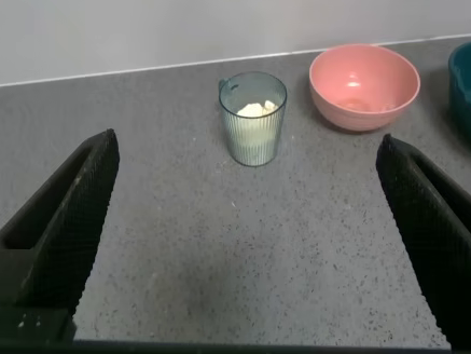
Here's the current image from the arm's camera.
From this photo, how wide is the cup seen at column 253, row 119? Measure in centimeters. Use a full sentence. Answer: To fit around the cup seen at column 253, row 119, the fingers should spread 7.3 cm.
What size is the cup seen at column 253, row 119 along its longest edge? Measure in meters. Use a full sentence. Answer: End to end, the cup seen at column 253, row 119 spans about 0.129 m.
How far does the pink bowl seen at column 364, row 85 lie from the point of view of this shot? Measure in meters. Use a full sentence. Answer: The pink bowl seen at column 364, row 85 is at a depth of 0.537 m.
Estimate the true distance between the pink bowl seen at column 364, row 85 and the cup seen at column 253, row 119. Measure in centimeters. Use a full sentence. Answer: The real-world distance between the pink bowl seen at column 364, row 85 and the cup seen at column 253, row 119 is approximately 23.7 cm.
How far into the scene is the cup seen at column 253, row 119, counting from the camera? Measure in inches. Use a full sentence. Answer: In this image, the depth of the cup seen at column 253, row 119 is roughly 16.0 in.
